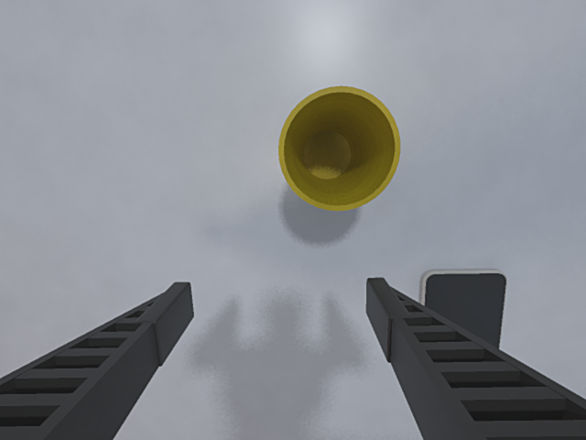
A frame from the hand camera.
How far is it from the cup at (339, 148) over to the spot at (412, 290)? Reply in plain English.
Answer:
Somewhere around 5.8 inches.
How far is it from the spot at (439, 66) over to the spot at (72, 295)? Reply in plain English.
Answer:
Somewhere around 15.5 inches.
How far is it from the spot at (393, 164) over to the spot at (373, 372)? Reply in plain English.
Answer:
Somewhere around 8.9 inches.
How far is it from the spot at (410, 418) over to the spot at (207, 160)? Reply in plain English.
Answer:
Somewhere around 12.7 inches.
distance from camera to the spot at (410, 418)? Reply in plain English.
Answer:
It's about 11.9 inches away.
